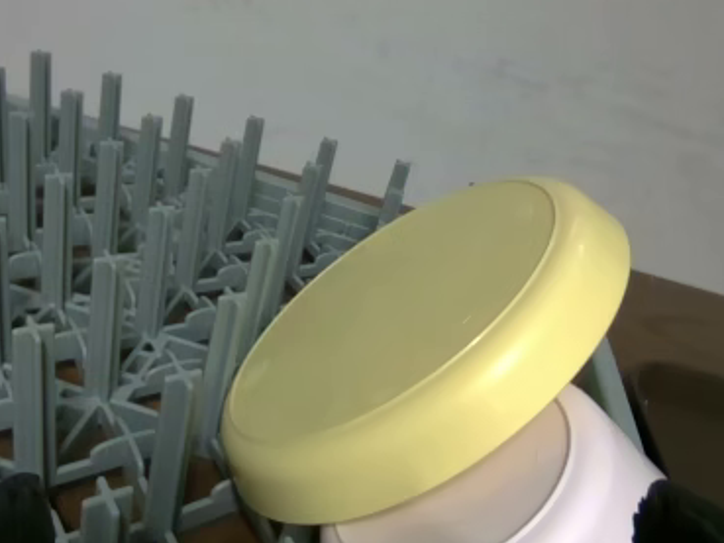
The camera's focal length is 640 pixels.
Question: How far is it from the surface at x=57, y=540 over to the plate at x=430, y=355?
[A] 0.070 metres
[B] 0.149 metres
Answer: B

Question: If you measured from the camera, how much farther would the surface at x=148, y=442 be than the plate at x=430, y=355?
[A] 0.077 metres
[B] 0.053 metres
Answer: A

Question: Let me check the distance from the surface at x=148, y=442 to the surface at x=564, y=465.
[A] 0.020 metres
[B] 0.180 metres
[C] 0.087 metres
[D] 0.042 metres
Answer: B

Question: Please tell me the depth of the surface at x=322, y=83 as seen from the camera.
[A] 0.572 metres
[B] 0.271 metres
Answer: A

